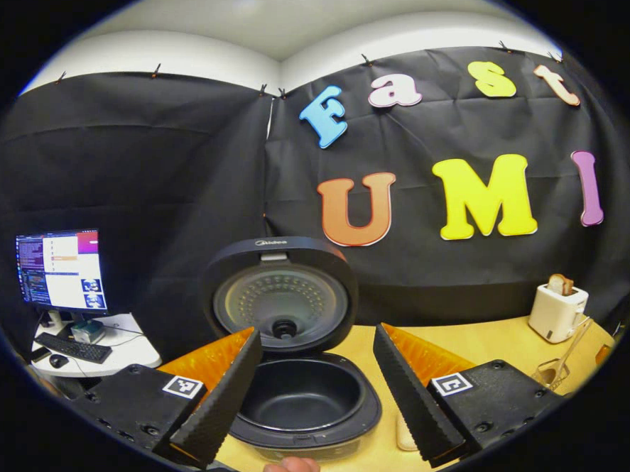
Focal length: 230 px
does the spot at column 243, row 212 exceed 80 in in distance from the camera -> no
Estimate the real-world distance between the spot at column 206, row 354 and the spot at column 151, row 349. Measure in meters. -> 0.607 m
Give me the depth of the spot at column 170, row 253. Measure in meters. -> 0.765 m
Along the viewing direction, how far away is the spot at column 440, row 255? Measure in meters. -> 0.611 m
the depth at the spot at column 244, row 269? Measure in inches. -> 9.8 in
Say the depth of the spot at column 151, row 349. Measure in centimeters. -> 43.8 cm
